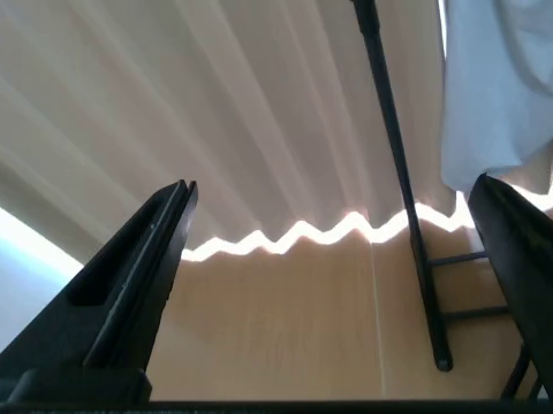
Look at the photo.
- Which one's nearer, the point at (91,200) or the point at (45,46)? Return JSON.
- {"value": "point at (45,46)"}
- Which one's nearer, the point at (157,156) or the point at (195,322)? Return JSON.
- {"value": "point at (157,156)"}
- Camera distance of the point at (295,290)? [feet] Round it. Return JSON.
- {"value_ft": 4}
